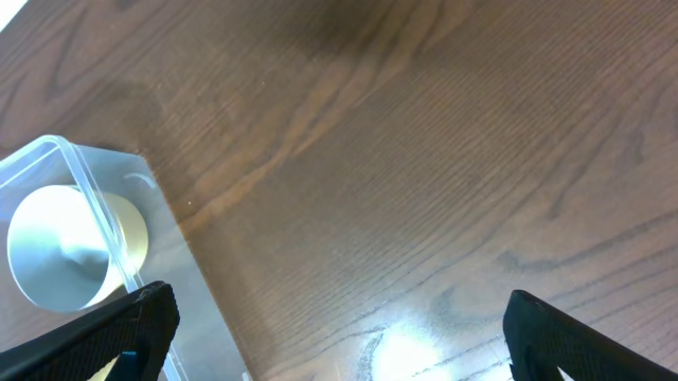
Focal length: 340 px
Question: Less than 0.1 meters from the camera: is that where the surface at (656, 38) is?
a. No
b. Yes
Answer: a. No

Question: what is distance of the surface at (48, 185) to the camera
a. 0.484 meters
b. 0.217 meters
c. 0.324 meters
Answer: c. 0.324 meters

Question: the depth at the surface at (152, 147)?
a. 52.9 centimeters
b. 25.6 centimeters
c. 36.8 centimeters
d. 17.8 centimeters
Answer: c. 36.8 centimeters

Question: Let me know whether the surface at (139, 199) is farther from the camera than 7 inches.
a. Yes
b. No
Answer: a. Yes

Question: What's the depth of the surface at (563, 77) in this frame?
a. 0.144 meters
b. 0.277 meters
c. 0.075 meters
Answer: b. 0.277 meters

